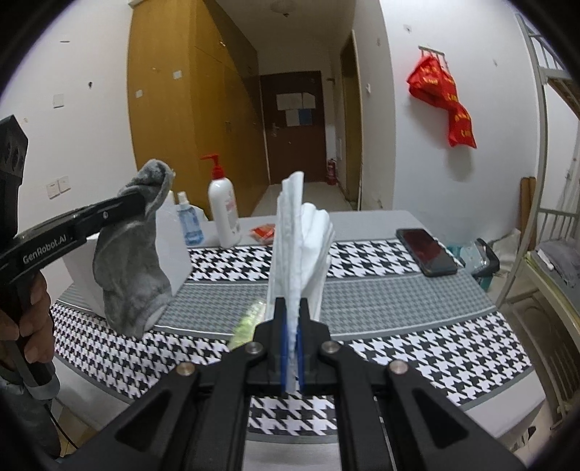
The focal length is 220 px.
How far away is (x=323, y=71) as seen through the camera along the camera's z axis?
112.59 inches

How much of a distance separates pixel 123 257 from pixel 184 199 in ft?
1.130

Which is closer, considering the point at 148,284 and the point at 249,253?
the point at 148,284

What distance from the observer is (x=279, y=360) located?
0.071 m

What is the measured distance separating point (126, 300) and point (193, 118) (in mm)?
1479

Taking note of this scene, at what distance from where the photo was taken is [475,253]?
1.189 m

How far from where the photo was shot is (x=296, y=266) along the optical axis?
11.2cm

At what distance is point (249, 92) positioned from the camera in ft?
8.170

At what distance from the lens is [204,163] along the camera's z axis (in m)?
1.459

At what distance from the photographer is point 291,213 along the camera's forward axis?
0.124m

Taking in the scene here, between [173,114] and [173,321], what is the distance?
59.17 inches

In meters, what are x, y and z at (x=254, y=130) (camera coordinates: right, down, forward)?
(-0.517, -1.669, 2.874)

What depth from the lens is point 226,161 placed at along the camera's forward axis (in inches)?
74.22

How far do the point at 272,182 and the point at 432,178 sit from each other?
3.124 metres

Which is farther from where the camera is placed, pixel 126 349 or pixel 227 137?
pixel 227 137

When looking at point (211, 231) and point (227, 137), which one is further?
point (227, 137)

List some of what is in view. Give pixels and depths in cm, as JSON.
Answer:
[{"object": "folded white cloth", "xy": [301, 246], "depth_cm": 11.6}, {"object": "small blue spray bottle", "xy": [189, 225], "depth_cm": 48.6}, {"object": "houndstooth mat", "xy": [399, 290], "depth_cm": 31.0}, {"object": "black phone", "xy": [426, 252], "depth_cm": 36.8}]

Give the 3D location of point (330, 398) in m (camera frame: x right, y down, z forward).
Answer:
(0.040, 0.152, 0.183)
